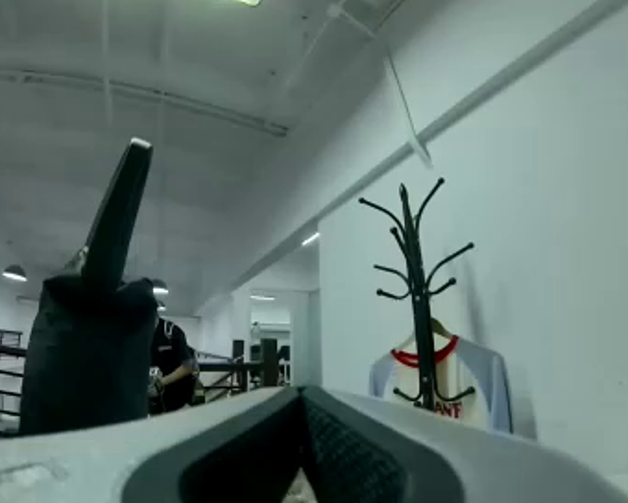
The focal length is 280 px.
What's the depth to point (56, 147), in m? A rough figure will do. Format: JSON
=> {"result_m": 2.7}
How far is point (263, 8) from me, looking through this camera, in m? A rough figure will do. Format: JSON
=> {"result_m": 1.7}
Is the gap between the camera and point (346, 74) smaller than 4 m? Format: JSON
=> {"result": true}
